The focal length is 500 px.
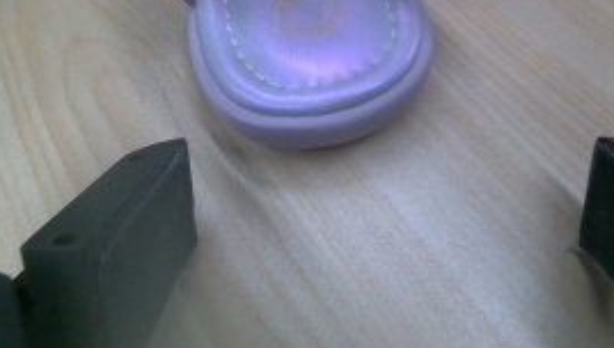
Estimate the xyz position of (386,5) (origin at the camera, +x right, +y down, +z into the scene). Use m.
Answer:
(0.018, -0.038, 0.109)

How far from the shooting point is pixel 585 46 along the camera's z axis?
11.9 centimetres

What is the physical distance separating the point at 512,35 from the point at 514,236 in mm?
54

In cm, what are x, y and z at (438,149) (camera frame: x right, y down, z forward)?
(3.0, -0.6, 11.1)

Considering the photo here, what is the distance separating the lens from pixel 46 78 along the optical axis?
0.418ft

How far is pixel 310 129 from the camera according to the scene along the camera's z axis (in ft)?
0.33

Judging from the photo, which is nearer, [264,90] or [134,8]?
[264,90]

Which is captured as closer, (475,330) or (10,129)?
(475,330)

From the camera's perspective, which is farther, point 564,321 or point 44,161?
point 44,161

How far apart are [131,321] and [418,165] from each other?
0.07 meters

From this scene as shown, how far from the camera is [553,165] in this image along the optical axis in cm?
10.6

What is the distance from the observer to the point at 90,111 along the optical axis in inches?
4.81

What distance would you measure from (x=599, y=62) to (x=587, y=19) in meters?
0.01

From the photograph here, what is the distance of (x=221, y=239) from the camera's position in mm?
106

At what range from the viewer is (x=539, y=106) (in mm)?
113

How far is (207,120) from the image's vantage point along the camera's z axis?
11.9 centimetres

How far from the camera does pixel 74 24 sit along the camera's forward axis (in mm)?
135

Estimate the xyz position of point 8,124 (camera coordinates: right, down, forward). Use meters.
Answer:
(-0.070, -0.012, 0.122)

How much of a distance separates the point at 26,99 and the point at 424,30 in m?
0.10

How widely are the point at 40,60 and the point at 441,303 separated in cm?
11.3
